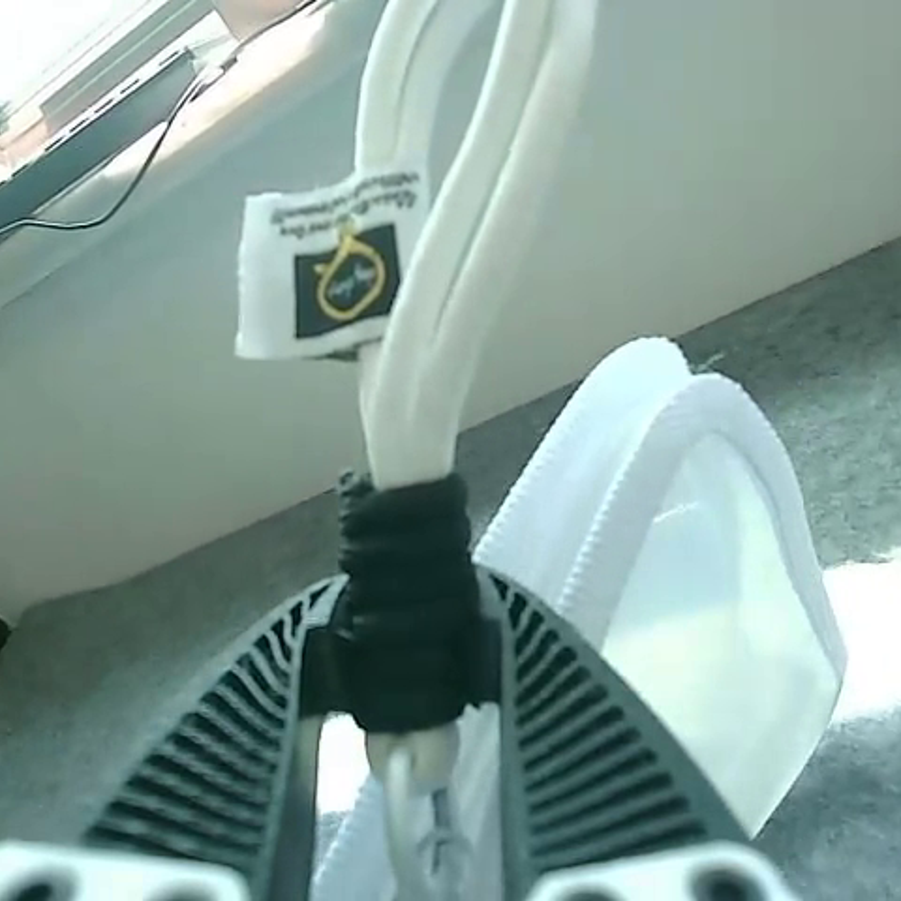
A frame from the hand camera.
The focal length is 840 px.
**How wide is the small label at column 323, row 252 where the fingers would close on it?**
2.4 centimetres

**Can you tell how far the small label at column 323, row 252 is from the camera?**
12.2 centimetres

